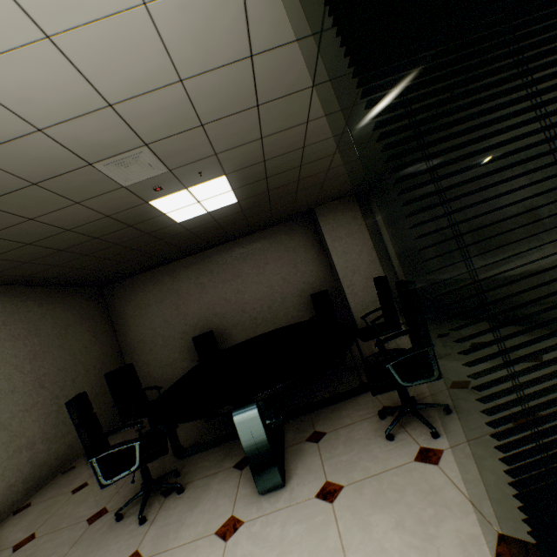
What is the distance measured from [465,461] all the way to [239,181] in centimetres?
355

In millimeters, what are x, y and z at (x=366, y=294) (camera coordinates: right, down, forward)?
(1989, 362, 6270)

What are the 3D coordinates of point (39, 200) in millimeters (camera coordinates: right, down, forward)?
(-2228, -727, 2598)

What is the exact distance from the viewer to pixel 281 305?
668 centimetres

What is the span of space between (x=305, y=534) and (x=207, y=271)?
5647 mm

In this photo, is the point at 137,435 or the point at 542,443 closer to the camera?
the point at 542,443

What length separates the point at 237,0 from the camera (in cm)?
150

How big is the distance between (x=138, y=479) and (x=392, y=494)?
2824mm

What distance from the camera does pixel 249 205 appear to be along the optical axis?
4.73 meters

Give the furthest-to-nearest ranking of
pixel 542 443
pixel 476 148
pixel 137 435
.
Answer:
1. pixel 137 435
2. pixel 476 148
3. pixel 542 443

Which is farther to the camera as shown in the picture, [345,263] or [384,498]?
[345,263]

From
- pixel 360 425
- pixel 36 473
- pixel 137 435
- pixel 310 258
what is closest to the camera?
pixel 360 425

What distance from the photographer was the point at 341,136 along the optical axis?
3.44m

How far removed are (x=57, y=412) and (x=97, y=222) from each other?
3344mm

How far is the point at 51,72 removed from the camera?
1.53m

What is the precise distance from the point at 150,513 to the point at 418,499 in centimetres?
222

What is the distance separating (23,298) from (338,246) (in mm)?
5932

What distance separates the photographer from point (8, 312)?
14.1 ft

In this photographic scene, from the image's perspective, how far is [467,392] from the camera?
2.57 m

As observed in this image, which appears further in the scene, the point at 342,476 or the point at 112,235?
the point at 112,235

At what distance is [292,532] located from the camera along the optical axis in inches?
68.9

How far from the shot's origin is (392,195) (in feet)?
18.2

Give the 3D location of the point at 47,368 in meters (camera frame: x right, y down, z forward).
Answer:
(-3.82, 1.49, 4.60)
